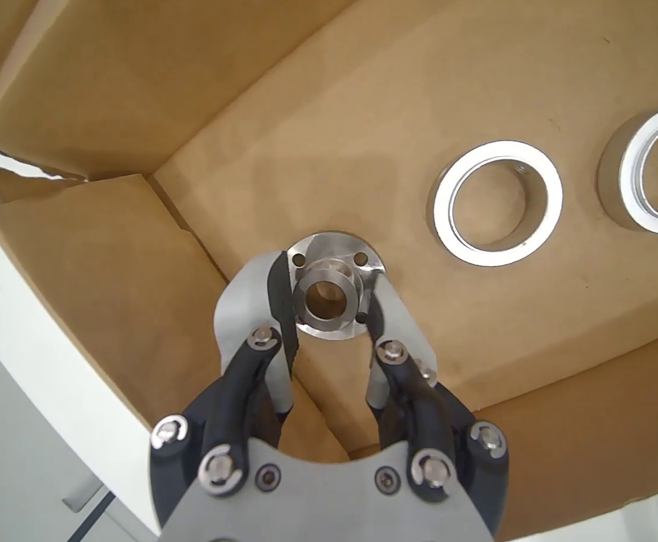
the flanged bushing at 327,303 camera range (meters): 0.142
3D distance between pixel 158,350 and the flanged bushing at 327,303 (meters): 0.078
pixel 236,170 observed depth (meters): 0.138
